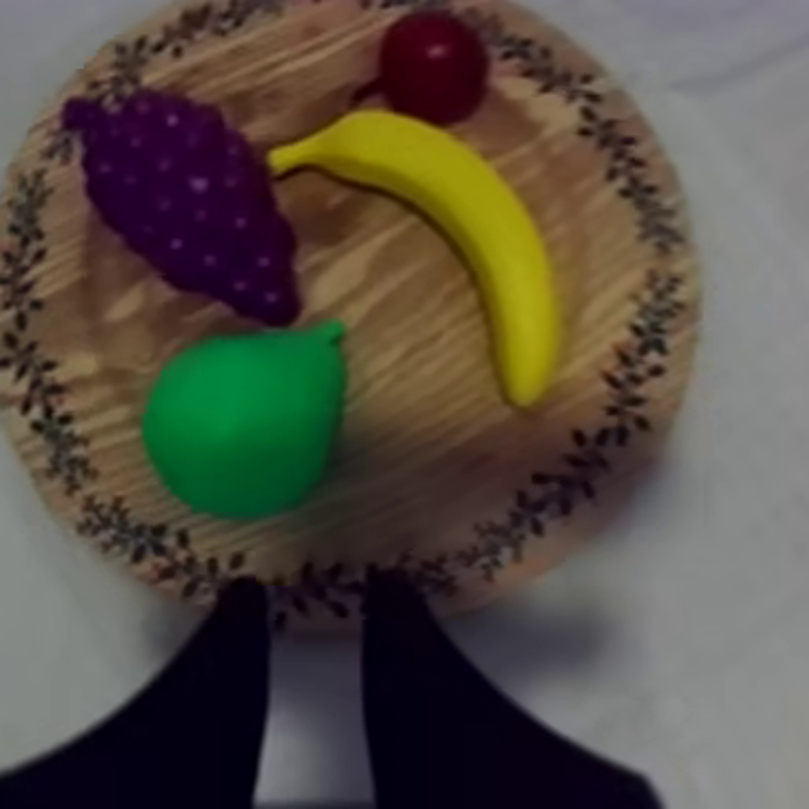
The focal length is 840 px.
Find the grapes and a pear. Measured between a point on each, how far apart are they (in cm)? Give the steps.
Grapes: at (188, 199), depth: about 29.7 cm
Pear: at (242, 420), depth: about 27.0 cm
Gap across the image: about 8.5 cm
Depth gap = 29.7 - 27.0 = 2.7 cm
Total distance = sqrt(gap across the image^2 + depth gap^2) = sqrt(8.5^2 + 2.7^2) = 8.9 cm
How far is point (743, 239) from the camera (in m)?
0.331
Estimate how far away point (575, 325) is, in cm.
32.0
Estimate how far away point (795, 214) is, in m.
0.333
